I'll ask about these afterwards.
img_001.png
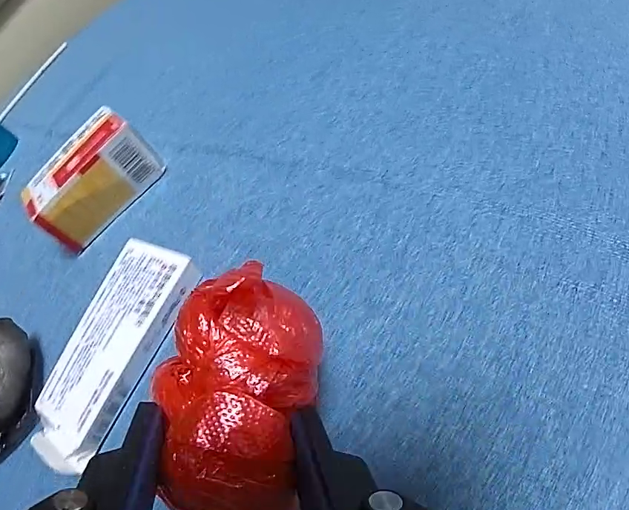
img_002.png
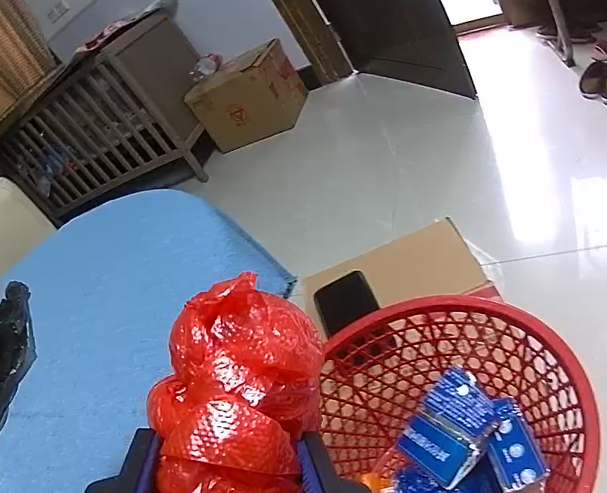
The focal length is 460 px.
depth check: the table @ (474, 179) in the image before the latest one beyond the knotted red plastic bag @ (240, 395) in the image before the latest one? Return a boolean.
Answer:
True
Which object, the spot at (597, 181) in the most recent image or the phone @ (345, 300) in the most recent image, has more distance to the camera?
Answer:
The spot at (597, 181) in the most recent image
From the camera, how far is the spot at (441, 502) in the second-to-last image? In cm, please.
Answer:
12.6 cm
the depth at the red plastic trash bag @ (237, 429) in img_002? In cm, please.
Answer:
9.4 cm
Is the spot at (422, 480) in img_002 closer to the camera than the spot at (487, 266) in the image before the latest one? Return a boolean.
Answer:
False
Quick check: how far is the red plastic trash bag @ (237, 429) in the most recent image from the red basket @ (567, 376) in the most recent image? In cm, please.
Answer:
24.9 cm
